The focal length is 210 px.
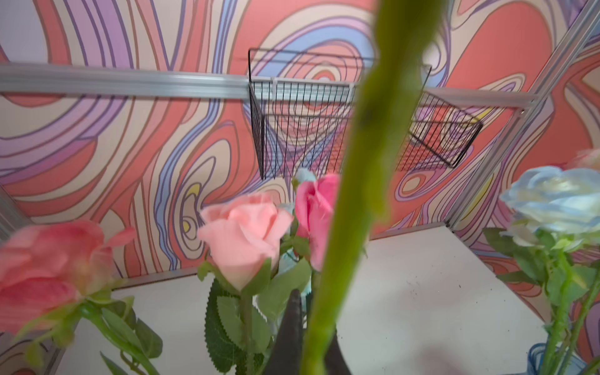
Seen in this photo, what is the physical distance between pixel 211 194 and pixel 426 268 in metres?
0.662

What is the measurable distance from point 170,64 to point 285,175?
0.305 metres

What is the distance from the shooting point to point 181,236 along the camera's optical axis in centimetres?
53.7

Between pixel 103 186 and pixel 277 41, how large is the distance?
43.2 centimetres

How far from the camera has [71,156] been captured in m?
0.374

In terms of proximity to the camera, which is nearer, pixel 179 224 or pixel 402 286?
pixel 179 224

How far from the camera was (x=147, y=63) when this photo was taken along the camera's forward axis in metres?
0.336

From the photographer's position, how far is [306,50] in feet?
1.292

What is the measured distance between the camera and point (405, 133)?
90 mm

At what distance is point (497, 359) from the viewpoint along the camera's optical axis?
0.480m

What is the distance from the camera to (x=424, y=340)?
0.497 metres

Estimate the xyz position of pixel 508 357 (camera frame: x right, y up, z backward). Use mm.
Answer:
(479, -377, -486)

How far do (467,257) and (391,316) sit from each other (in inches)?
14.79

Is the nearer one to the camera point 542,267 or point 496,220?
point 542,267

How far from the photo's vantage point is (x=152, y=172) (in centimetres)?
43.3

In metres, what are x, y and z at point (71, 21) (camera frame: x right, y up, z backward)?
(-0.316, 0.209, -0.287)

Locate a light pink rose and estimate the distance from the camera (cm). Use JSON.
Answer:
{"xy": [241, 233], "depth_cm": 11.2}
